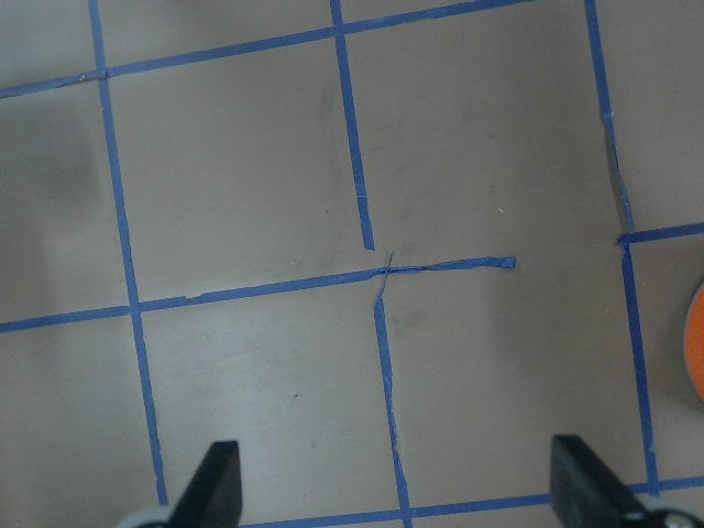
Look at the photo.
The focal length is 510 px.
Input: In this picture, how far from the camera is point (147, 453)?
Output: 20.2 inches.
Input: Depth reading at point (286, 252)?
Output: 19.7 inches.
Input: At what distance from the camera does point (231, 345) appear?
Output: 19.9 inches.
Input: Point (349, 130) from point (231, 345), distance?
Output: 9.5 inches.
